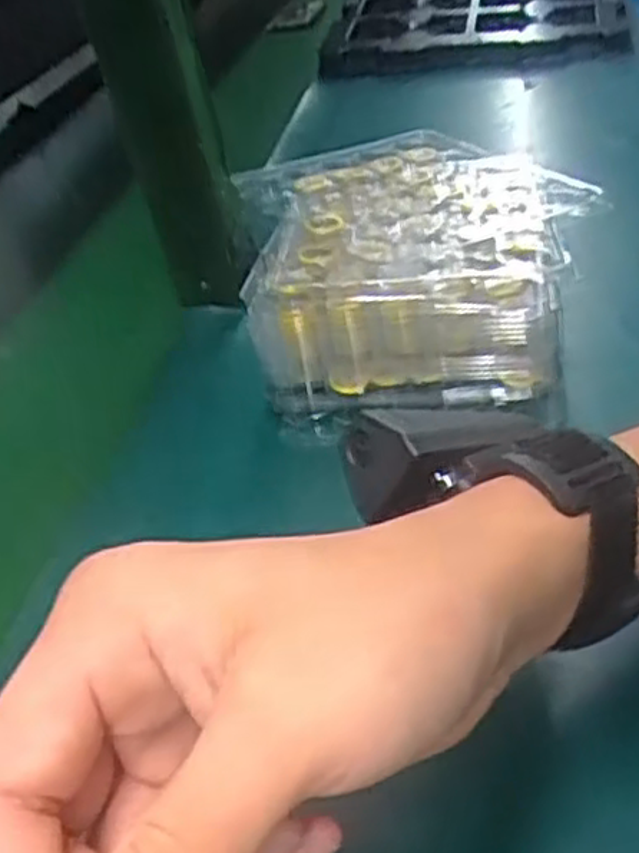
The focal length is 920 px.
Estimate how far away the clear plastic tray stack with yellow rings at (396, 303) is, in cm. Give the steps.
Endpoints: (237, 191), (604, 193)
Physical size ≈ 20.5 cm
Size in pixels = √((604 - 237)² + (193 - 191)²) = 367 px
Distance = focal length · physical size / size in pixels = 920 · 20.5 / 367 = 51.4 cm
